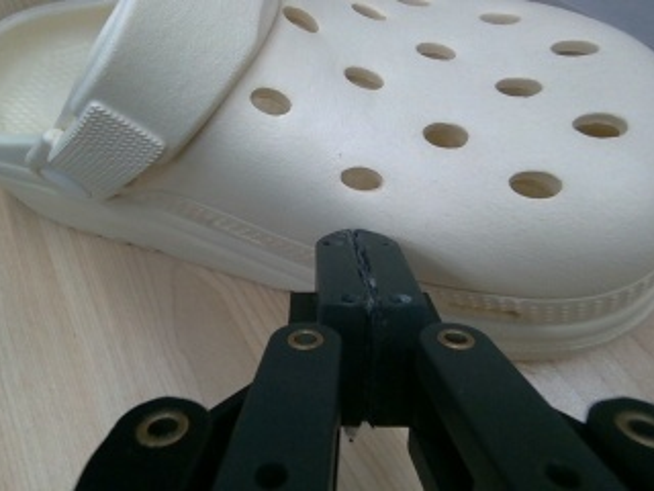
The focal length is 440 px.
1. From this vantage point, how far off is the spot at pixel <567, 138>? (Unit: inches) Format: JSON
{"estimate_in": 4.3}
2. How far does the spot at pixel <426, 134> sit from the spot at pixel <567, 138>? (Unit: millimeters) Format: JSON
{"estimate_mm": 35}
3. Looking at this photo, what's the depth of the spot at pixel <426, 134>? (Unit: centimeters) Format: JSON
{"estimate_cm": 12.5}
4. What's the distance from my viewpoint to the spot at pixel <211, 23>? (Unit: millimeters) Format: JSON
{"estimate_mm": 115}
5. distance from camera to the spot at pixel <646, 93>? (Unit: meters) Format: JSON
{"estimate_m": 0.122}
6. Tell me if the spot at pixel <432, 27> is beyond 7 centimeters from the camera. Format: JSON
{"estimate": true}
